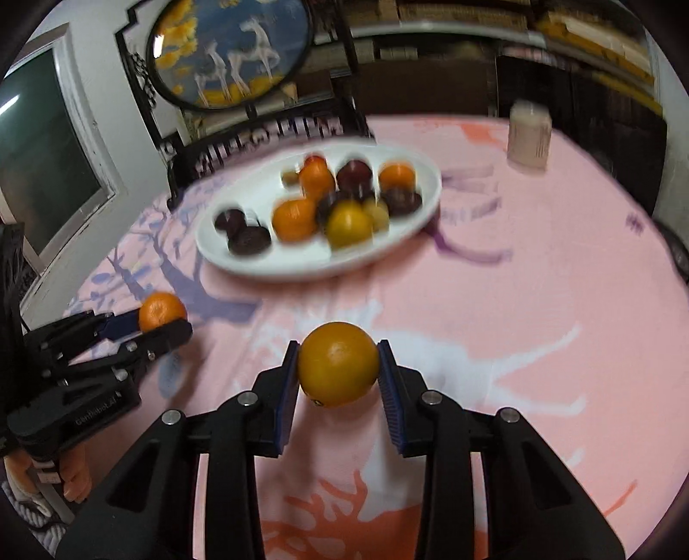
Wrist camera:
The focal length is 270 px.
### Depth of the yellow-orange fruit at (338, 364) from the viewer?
About 10.1 cm.

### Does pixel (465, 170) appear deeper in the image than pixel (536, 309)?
Yes.

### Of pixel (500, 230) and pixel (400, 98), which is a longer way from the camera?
Pixel (400, 98).

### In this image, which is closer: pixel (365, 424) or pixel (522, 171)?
Pixel (365, 424).

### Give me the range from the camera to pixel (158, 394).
About 16.0 cm.

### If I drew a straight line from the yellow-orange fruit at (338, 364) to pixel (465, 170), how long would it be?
About 30.6 cm.

